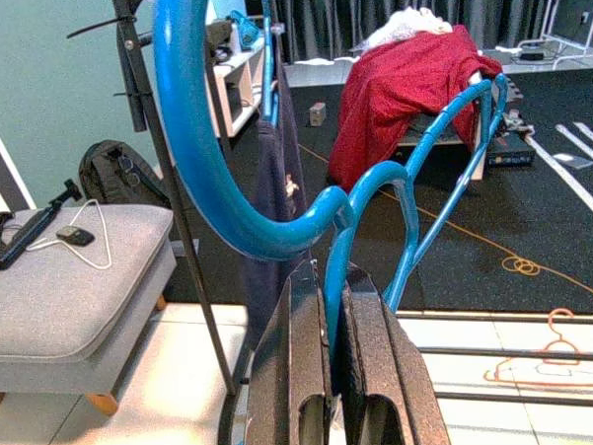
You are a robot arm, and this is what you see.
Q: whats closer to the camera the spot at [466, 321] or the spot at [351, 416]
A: spot at [351, 416]
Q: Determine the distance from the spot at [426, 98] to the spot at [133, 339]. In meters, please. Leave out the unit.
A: 1.229
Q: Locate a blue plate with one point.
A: Not visible.
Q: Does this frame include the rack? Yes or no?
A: Yes.
